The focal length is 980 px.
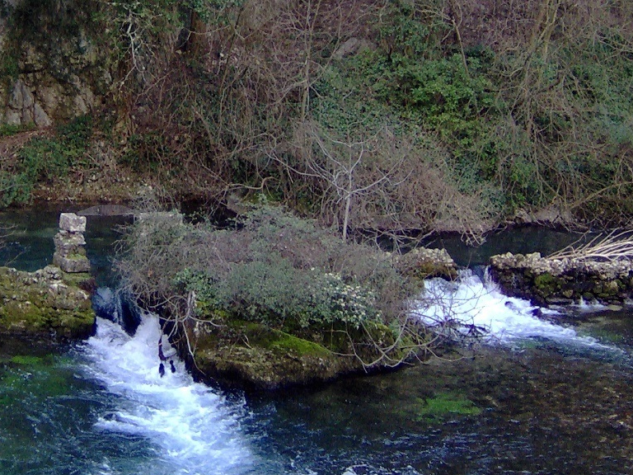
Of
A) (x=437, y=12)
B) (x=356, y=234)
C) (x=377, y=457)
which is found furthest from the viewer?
(x=437, y=12)

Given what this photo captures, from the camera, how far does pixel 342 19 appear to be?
21.8 meters

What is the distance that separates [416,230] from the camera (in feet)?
62.5

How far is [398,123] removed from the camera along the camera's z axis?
2042 cm

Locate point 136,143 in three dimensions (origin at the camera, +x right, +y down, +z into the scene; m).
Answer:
(-3.93, -2.04, 21.78)

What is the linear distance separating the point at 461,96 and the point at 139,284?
9716 millimetres

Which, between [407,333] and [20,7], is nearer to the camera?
[407,333]

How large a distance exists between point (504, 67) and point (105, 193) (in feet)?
29.6

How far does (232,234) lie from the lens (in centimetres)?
1399

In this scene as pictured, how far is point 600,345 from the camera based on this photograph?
13.9m

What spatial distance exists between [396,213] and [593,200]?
17.0ft

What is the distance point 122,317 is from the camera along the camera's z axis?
14348 mm

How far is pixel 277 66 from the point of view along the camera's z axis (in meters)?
20.9

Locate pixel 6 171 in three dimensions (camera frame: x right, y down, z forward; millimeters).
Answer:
(-6391, -1342, 20612)

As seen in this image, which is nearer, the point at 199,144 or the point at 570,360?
the point at 570,360

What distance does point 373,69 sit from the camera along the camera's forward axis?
70.4 ft

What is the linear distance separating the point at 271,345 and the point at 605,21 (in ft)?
44.5

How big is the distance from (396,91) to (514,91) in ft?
8.36

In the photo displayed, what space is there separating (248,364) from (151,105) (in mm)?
10963

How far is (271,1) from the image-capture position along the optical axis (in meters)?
21.9

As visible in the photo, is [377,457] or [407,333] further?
[407,333]

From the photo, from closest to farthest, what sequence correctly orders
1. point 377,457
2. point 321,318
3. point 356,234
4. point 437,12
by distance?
point 377,457
point 321,318
point 356,234
point 437,12

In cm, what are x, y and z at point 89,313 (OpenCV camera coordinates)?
(-318, 107, 1388)
